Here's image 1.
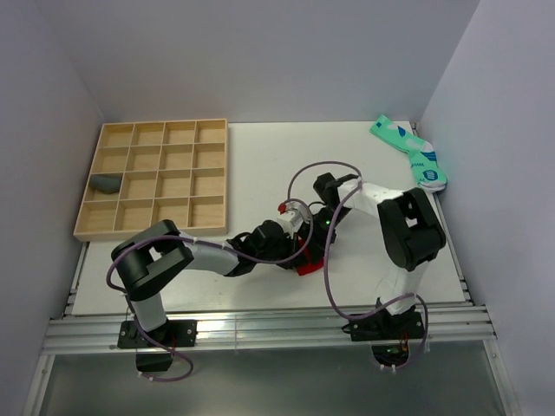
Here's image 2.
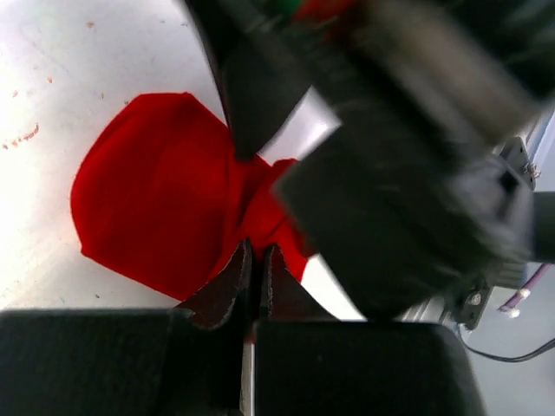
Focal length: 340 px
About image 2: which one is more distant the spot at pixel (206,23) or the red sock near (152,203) the red sock near (152,203)
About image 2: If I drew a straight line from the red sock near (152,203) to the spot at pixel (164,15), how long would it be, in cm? about 8.3 cm
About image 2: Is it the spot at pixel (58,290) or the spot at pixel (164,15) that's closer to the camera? the spot at pixel (58,290)
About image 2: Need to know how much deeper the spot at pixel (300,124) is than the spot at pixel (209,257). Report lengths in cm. about 3.8 cm
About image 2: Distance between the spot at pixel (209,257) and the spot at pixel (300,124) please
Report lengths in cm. about 9.2 cm
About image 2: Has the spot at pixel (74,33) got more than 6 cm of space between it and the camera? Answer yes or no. yes
